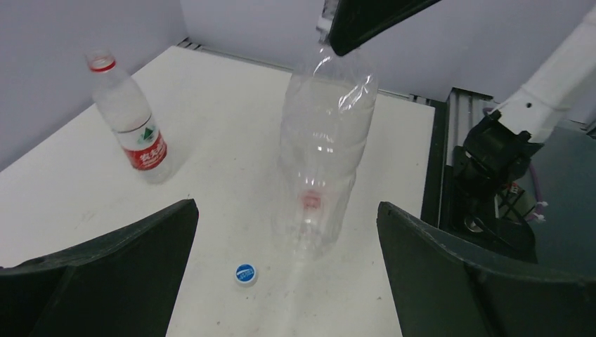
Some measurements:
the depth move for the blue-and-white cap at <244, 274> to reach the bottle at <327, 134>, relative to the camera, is closer
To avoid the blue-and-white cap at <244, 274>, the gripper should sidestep right.
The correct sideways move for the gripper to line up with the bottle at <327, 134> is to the right.
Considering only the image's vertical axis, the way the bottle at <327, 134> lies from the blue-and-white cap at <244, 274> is up.
